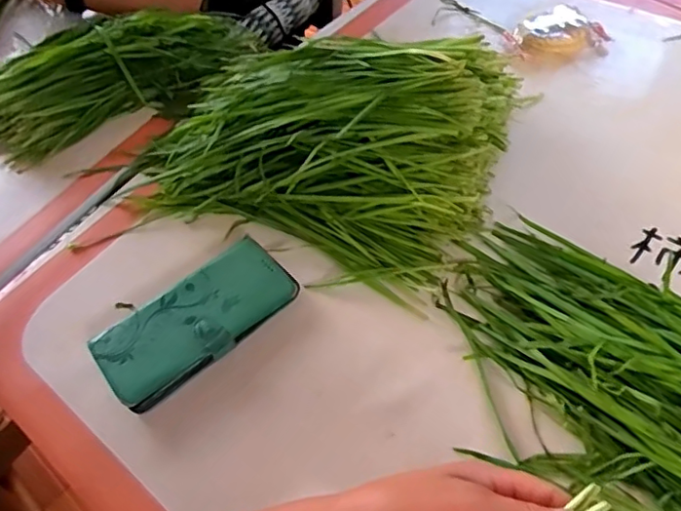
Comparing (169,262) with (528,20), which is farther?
(528,20)

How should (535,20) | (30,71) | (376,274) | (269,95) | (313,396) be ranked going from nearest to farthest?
1. (313,396)
2. (376,274)
3. (269,95)
4. (30,71)
5. (535,20)

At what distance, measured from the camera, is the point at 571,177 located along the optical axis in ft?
1.778

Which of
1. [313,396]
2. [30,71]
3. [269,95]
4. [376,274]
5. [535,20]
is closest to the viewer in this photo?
[313,396]

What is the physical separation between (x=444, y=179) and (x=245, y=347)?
209mm

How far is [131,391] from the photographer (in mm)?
411

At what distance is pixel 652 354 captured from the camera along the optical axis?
0.394 meters

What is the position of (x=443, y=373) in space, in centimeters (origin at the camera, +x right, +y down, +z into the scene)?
(7.6, 8.7, 42.8)

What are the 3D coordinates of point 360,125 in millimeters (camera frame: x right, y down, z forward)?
(16, -105, 463)

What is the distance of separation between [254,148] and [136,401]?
0.233 m

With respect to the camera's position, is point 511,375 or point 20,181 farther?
point 20,181

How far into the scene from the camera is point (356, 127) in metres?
0.463

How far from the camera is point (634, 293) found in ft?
1.427

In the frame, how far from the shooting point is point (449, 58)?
437 mm

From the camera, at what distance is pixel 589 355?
1.317ft

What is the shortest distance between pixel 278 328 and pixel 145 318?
0.354ft

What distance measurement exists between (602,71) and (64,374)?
2.007 feet

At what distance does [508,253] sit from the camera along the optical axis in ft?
1.617

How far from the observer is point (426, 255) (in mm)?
471

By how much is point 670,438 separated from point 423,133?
0.890ft

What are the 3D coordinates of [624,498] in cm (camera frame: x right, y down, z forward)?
(17.6, 15.1, 36.8)

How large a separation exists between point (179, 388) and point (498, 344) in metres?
0.245

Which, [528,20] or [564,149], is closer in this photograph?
[564,149]
